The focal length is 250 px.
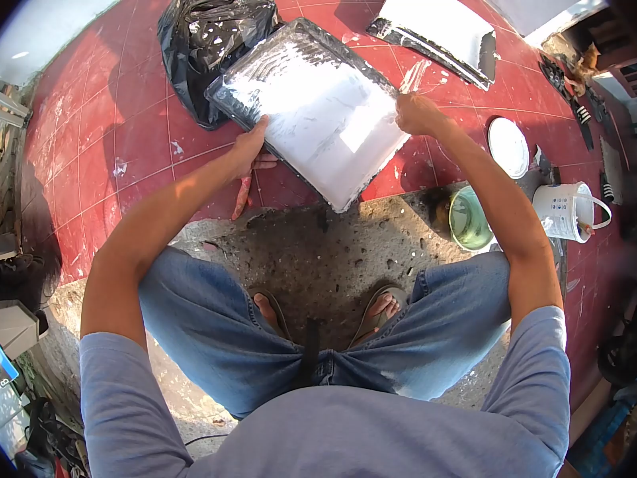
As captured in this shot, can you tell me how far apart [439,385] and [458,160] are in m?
0.309

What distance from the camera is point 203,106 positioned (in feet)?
1.348

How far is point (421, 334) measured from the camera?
27.5 centimetres

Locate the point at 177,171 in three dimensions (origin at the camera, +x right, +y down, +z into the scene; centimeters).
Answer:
(-33.2, -16.1, 49.4)

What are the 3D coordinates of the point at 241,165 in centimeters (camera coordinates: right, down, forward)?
(-11.6, -11.2, 34.8)

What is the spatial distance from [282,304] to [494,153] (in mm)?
692

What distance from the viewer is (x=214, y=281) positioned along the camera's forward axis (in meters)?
0.279

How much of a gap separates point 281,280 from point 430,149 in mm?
472

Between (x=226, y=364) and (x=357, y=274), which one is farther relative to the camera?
(x=357, y=274)

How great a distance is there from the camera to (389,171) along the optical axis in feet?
1.675

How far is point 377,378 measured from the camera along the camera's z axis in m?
0.301

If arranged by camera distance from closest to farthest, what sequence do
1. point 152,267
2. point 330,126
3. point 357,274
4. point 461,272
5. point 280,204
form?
point 152,267
point 461,272
point 330,126
point 280,204
point 357,274

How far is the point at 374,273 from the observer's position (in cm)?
57.5

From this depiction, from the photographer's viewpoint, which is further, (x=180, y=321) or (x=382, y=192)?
(x=382, y=192)

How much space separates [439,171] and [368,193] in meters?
0.188

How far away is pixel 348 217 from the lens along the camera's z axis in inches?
21.98

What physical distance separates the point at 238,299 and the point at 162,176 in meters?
0.401

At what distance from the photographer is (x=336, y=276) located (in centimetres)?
57.3

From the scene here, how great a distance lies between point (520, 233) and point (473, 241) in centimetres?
30.7

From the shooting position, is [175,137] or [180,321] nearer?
[180,321]

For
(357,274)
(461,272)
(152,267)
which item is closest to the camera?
(152,267)

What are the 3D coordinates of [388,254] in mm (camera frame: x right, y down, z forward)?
(167, 37, 571)

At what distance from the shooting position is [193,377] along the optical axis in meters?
0.264
